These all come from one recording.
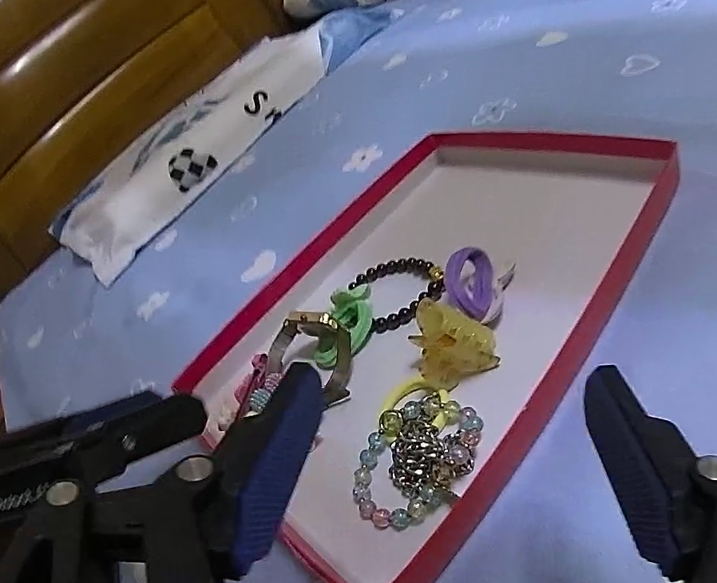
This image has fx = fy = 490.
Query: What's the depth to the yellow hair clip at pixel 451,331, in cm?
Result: 22.1
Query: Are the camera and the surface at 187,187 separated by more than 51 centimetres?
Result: yes
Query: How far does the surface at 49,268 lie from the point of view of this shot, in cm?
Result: 78.6
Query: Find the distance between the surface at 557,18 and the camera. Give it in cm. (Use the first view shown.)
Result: 49.7
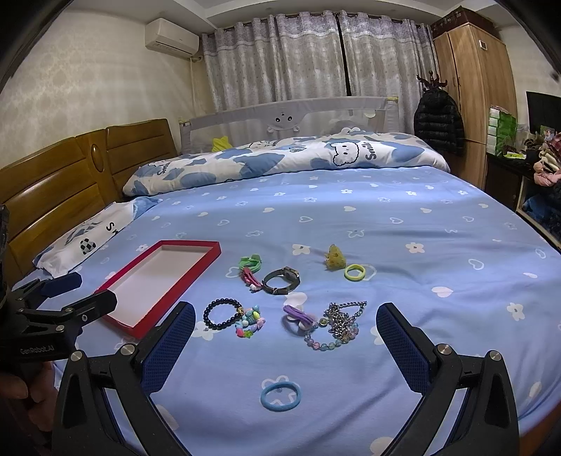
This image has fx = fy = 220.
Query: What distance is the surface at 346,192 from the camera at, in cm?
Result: 73.9
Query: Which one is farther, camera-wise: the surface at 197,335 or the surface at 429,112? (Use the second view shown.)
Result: surface at 429,112
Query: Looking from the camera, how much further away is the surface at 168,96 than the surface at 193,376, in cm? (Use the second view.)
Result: 136.7
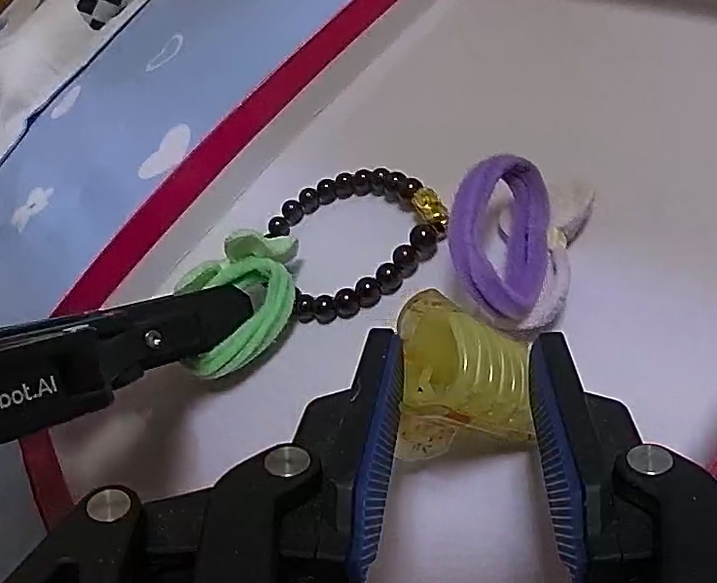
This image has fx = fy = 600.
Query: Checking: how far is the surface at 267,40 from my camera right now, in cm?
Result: 32.5
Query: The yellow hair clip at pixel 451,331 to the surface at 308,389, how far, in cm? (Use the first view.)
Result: 12.2
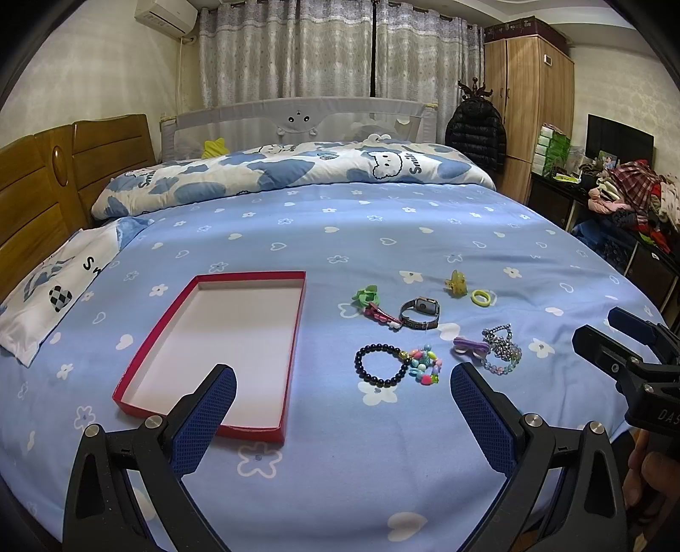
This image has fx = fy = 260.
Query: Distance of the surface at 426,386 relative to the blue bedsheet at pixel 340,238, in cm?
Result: 41.6
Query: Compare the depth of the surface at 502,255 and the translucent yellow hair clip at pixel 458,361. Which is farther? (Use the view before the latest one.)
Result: surface at 502,255
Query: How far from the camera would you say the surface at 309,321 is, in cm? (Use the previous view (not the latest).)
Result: 19.3
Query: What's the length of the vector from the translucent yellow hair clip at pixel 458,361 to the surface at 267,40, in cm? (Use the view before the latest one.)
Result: 27.1
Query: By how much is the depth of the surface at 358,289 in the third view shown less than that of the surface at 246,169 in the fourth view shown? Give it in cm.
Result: 78.0
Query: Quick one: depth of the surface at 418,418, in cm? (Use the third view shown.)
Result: 13.1
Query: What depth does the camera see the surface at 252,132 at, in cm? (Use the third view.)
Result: 24.4
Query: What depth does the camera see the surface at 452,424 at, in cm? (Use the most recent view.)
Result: 22.5
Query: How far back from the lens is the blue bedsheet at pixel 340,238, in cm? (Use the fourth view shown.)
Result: 60.4
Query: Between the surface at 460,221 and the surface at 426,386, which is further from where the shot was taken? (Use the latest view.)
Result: surface at 460,221
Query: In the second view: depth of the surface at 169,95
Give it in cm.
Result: 159.3
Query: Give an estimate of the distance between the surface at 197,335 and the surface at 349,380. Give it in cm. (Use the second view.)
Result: 21.4
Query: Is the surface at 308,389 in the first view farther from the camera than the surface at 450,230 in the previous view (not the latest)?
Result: no
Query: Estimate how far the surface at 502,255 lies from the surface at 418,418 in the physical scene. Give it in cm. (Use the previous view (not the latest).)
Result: 6.0
